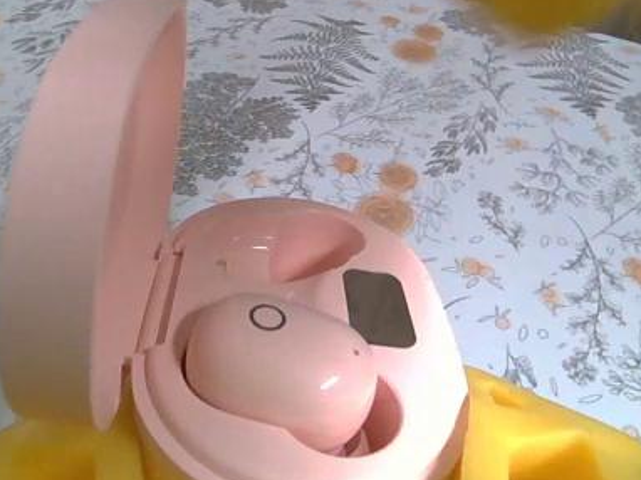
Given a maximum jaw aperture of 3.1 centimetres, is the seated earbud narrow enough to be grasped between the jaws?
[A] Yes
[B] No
A
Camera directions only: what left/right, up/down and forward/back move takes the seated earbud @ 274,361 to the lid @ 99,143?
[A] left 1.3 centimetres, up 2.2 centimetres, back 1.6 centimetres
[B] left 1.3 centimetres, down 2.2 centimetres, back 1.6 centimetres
A
